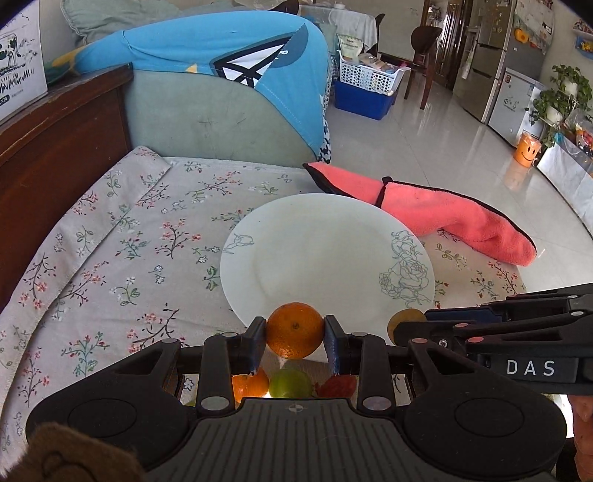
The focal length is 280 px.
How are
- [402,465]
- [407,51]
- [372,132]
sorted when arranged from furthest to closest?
[407,51] → [372,132] → [402,465]

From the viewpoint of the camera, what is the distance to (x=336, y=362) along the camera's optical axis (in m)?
0.103

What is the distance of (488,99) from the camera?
6.637 feet

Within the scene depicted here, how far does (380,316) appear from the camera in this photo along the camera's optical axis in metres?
0.227

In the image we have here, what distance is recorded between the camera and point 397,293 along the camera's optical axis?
0.246m

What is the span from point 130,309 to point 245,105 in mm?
303

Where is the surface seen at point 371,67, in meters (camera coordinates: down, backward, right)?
(-1.124, -1.322, 0.443)

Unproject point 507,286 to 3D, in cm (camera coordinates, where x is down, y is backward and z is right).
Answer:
(3.8, -27.5, 26.7)

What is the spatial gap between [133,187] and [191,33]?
0.763 feet

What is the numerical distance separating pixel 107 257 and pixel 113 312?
0.079m

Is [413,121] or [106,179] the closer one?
[106,179]

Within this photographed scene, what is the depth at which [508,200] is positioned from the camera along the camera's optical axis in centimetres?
115.4

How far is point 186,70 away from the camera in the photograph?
0.993ft

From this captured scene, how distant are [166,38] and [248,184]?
260mm

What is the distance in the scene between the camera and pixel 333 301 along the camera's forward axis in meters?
0.238

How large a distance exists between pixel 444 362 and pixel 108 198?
0.378m

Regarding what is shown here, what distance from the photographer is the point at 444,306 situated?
0.250 metres

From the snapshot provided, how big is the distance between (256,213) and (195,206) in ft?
0.288

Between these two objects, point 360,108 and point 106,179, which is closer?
point 106,179

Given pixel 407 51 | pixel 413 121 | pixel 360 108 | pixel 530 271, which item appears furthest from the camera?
pixel 407 51

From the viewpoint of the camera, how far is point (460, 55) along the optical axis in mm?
2955

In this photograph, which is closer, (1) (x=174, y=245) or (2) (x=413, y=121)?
(1) (x=174, y=245)

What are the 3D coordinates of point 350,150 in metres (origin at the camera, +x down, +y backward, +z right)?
(-0.499, -1.218, 0.251)
